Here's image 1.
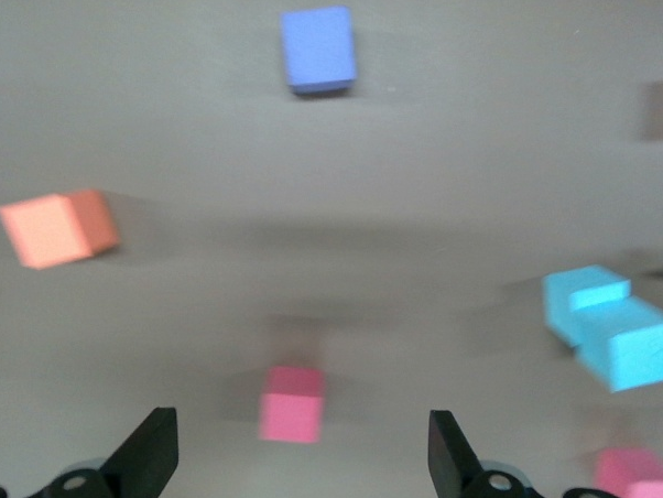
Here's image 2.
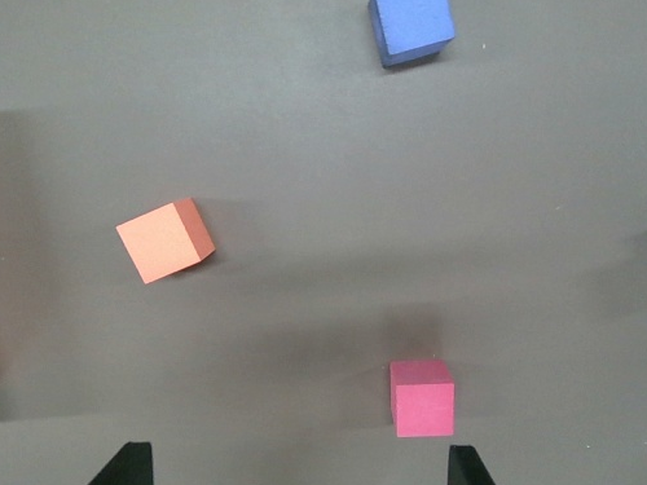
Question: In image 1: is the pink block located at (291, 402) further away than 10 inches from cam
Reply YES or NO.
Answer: YES

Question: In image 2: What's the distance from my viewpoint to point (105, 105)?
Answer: It's about 20 inches away.

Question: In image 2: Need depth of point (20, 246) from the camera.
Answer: 21 inches from the camera.

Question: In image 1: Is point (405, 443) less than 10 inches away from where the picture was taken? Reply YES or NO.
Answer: NO

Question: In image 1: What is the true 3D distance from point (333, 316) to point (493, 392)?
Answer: Roughly 9 inches in a straight line.

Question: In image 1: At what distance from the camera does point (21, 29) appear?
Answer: I'd estimate 16 inches.

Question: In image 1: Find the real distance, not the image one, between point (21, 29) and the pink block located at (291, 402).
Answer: I get 18 inches.

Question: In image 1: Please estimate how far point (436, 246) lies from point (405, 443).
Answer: 10 inches or so.

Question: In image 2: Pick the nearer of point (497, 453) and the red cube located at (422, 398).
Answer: The red cube located at (422, 398) is closest.

